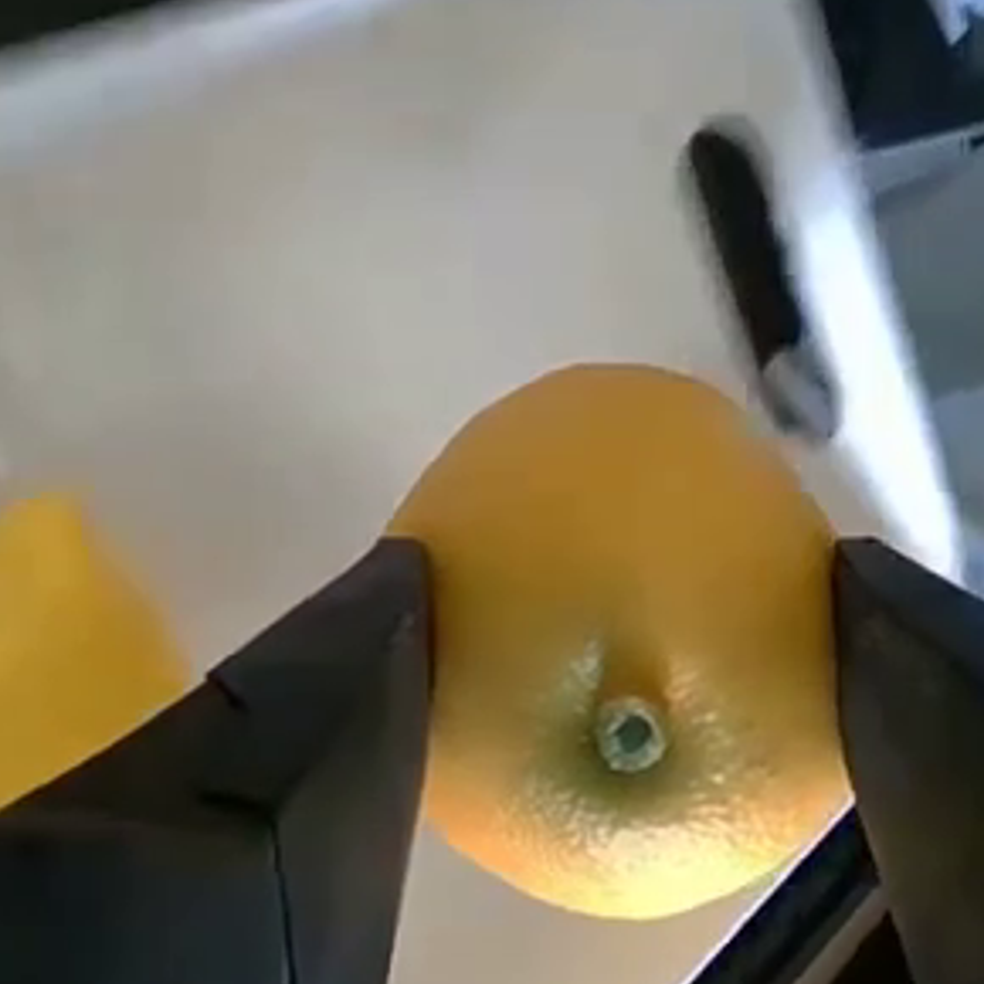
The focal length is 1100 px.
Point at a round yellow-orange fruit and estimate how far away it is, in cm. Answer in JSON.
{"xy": [615, 687], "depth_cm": 9.5}
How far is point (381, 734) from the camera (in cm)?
7.9
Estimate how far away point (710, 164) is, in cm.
17.8
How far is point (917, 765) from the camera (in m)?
0.08
